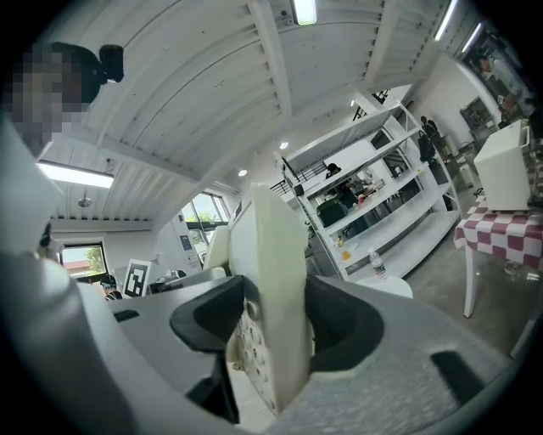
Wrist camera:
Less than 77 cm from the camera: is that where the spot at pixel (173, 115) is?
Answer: No
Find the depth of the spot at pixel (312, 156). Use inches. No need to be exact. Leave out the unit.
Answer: 60
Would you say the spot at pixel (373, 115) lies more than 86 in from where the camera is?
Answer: No
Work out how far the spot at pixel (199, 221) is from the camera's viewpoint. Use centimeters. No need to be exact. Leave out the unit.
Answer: 484
